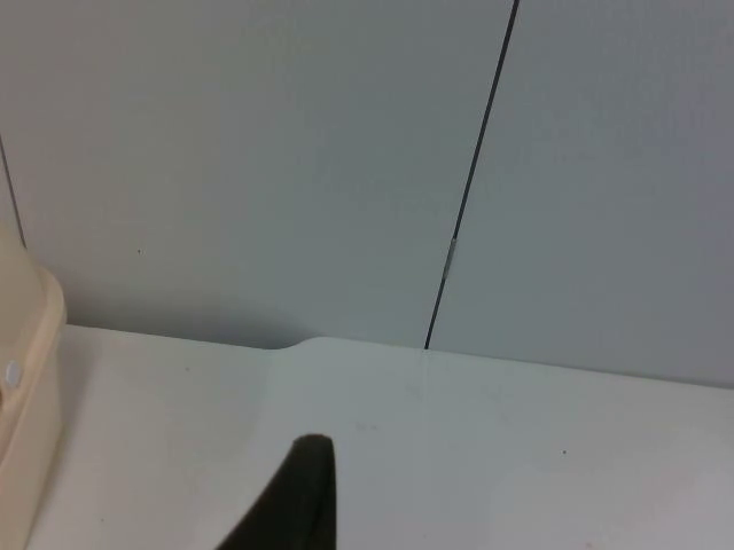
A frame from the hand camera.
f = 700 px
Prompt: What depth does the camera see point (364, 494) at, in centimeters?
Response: 58.9 centimeters

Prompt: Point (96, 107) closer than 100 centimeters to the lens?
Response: yes

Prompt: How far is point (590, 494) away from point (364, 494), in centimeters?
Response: 20.0 centimeters

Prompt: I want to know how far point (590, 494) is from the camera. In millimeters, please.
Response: 619 millimeters

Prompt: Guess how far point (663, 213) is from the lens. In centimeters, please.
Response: 59.5 centimeters

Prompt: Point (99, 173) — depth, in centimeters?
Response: 59.8 centimeters

